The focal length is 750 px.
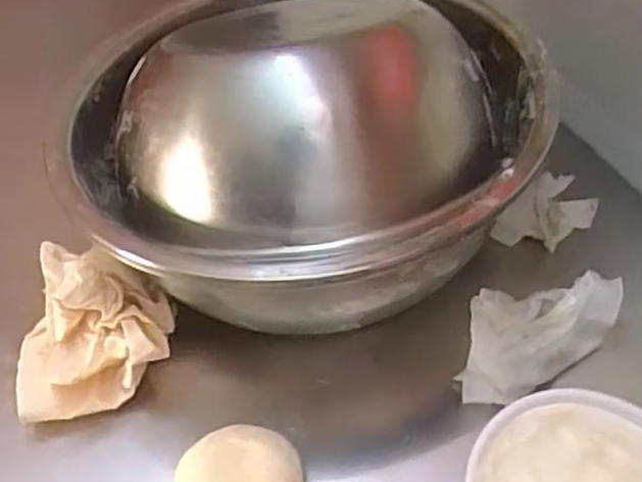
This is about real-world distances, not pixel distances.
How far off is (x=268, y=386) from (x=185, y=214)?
0.525ft

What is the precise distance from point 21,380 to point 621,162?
504 mm

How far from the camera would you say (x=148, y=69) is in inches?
18.31

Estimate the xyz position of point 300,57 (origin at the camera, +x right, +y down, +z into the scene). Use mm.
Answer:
(-11, -100, 411)

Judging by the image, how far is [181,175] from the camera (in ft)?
1.403

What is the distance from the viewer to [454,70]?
0.470 m

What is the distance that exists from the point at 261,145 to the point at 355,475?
0.261m

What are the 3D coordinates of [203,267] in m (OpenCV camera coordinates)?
(-0.062, 0.014, 0.401)

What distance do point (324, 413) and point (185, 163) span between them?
0.218 metres

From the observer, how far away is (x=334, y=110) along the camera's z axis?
0.421 m

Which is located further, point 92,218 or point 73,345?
point 73,345

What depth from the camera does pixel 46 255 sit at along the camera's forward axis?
21.62 inches

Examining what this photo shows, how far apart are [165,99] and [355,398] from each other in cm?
24.9

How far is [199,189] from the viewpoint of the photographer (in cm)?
42.5

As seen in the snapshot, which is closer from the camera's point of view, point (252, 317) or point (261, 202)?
point (261, 202)

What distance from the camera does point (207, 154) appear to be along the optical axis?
414 millimetres

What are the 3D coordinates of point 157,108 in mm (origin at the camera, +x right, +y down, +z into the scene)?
(-97, -78, 448)

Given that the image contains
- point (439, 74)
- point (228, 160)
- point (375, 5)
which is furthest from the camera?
point (375, 5)

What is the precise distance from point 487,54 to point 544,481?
0.317m

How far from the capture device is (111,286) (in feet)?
1.633

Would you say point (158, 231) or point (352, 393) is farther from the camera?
point (352, 393)

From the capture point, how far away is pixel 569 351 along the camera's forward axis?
0.464m

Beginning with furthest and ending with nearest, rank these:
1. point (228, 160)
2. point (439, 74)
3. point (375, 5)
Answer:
point (375, 5), point (439, 74), point (228, 160)
